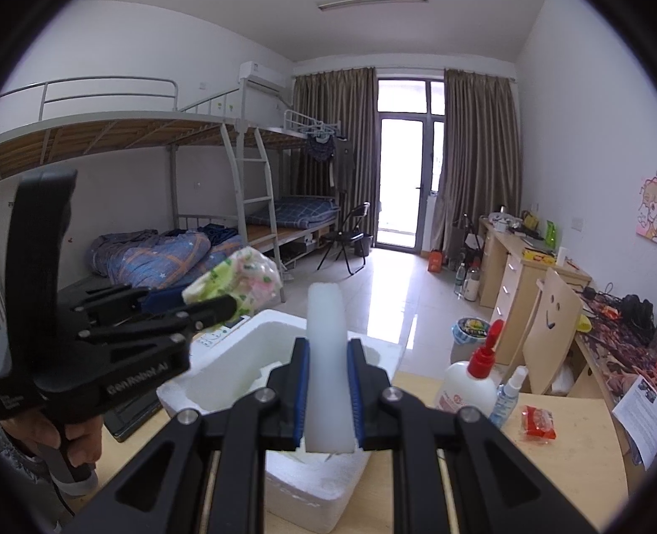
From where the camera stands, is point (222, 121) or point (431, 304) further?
point (431, 304)

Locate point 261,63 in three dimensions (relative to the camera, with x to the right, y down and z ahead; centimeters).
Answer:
(-91.5, -282.6, 263.3)

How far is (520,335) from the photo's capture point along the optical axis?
4.050 ft

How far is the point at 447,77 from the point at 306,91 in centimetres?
207.3

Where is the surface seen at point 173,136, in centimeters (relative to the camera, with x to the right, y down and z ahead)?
(-129.2, -111.5, 167.7)

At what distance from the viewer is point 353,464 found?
0.416 ft

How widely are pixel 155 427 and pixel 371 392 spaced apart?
382 mm

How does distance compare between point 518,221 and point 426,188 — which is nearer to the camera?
point 518,221

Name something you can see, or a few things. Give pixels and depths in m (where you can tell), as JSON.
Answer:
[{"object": "red packet", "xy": [538, 422]}, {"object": "balcony door", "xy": [400, 179], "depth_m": 3.360}]

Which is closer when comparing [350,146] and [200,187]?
[200,187]

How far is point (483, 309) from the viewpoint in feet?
6.807

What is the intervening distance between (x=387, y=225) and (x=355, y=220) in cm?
70.4

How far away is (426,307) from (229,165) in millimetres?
2664

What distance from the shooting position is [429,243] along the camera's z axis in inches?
133.15

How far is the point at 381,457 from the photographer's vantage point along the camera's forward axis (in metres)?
0.261

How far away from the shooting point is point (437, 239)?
3.147 meters

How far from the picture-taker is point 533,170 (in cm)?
204.5

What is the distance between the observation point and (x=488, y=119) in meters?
2.414
